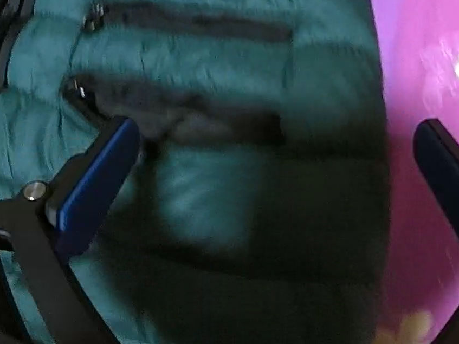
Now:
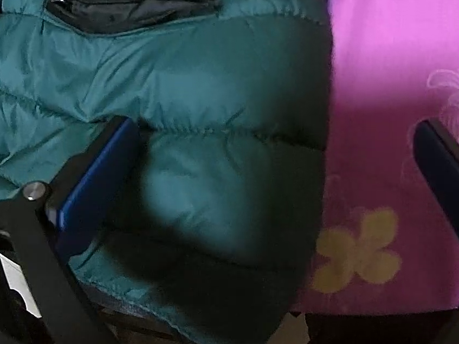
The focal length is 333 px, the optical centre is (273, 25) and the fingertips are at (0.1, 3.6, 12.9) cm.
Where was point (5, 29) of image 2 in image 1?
[14, 112]
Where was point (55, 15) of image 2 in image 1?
[76, 111]
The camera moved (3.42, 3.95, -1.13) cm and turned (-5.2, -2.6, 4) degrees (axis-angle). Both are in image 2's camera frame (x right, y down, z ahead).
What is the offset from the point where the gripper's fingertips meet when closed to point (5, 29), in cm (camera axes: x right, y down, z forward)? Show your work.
Same point in image 1: (14, 112)
Lens distortion: too large to triangulate
Depth by eye ≈ 15.1 cm
Right of the camera ≈ -16.0 cm
Down from the camera ≈ 0.2 cm
From the fingertips = (right, down, depth) - fingertips = (-16.0, 0.2, 15.1) - (0.1, 3.6, 12.9) = (-16.1, -3.4, 2.2) cm
If I closed now, would that point be between the fingertips? no
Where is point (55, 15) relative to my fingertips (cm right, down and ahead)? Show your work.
Same point in image 1: (76, 111)
Lens distortion: too large to triangulate
Depth by eye ≈ 15.3 cm
Right of the camera ≈ -11.9 cm
Down from the camera ≈ -0.5 cm
From the fingertips = (right, down, depth) - fingertips = (-11.9, -0.5, 15.3) - (0.1, 3.6, 12.9) = (-12.0, -4.1, 2.4) cm
If I closed now, would that point be between the fingertips? no
